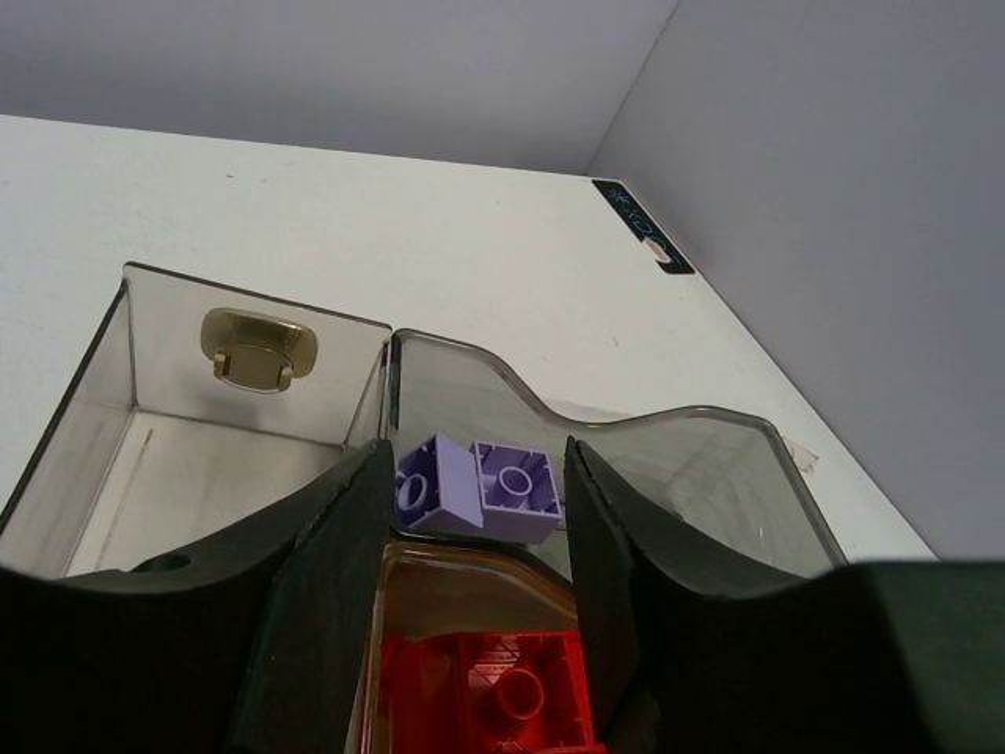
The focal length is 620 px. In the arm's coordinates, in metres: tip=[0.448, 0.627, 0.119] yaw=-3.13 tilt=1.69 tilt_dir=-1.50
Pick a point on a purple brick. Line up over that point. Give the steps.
Purple brick: pixel (437, 483)
Where the gripper would land: (381, 610)
Gap right in the image ~ 0.002 m
Gap up in the image ~ 0.022 m
Image right, in the arm's axes = (cos(yaw), sin(yaw)) = (cos(-3.13), sin(-3.13)) = (-1.000, -0.012)
Image up, in the arm's axes = (-sin(yaw), cos(yaw)) = (0.012, -1.000)
Move = gap right * image right + gap up * image up = 0.002 * (-1.000, -0.012) + 0.022 * (0.012, -1.000) = (-0.002, -0.022) m
Goal = tip + move = (0.448, 0.627) + (-0.002, -0.022) = (0.446, 0.605) m
Length of the move = sqrt((-0.002)**2 + (-0.022)**2) = 0.022 m
Lined up to begin with (within 0.02 m)? 0.022 >= 0.02, so no
